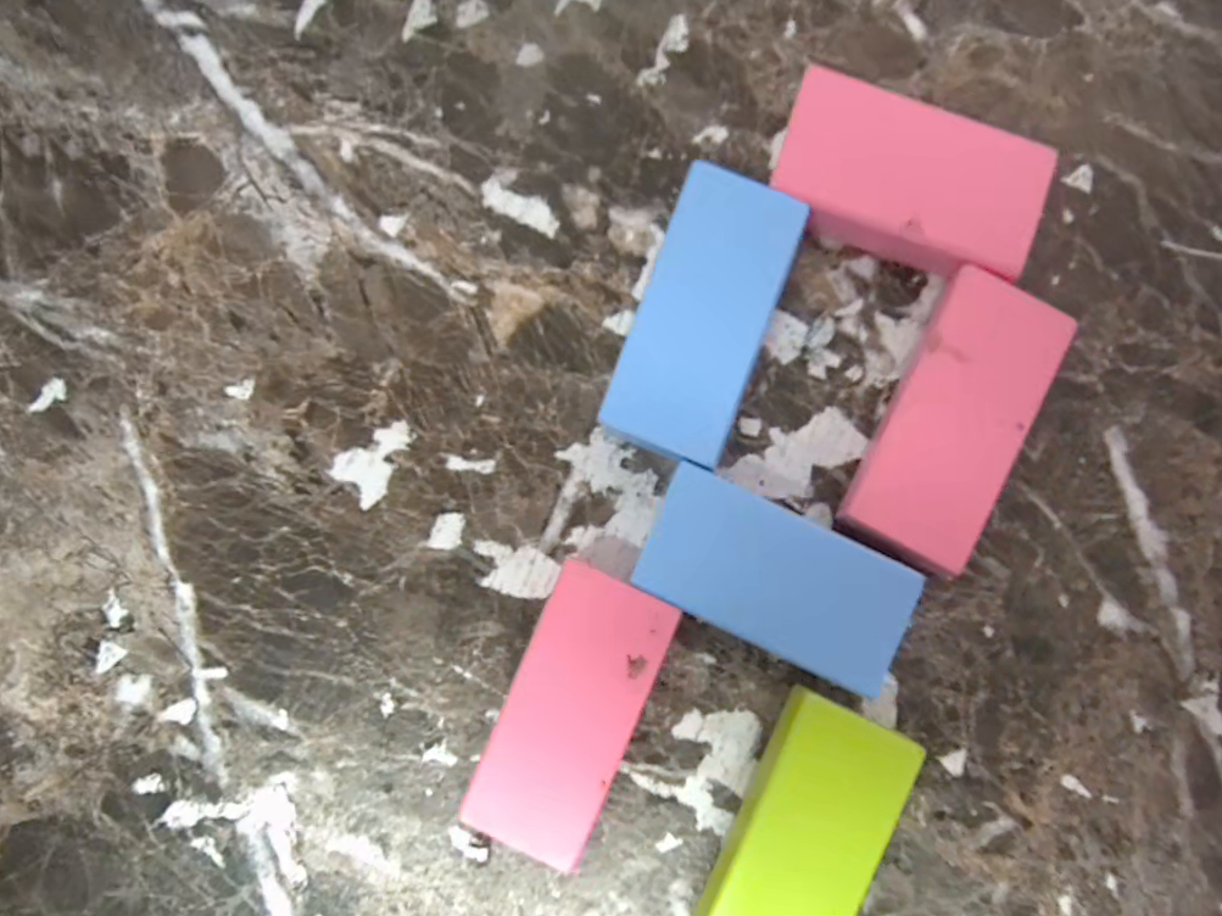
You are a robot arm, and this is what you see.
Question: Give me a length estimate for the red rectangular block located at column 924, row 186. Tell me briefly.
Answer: It's about 6.0 cm long.

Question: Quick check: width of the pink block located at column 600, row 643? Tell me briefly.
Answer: I'd say 2.8 cm.

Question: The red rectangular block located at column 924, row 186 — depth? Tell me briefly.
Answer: It's roughly 18.5 cm from the lens.

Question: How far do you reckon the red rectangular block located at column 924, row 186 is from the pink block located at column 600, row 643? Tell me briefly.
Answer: approx 12.0 cm

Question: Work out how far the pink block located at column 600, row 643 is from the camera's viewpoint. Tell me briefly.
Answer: Estimated at 18.3 cm.

